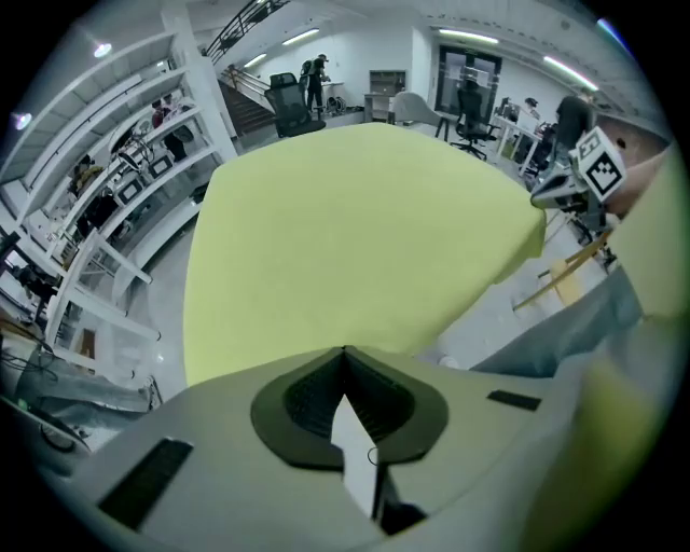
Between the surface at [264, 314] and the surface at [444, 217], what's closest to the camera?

the surface at [264, 314]

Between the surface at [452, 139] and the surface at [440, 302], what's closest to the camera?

the surface at [440, 302]

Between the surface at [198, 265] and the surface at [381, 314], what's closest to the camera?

the surface at [381, 314]

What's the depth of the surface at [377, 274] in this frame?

146 mm

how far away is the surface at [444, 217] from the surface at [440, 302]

118 mm

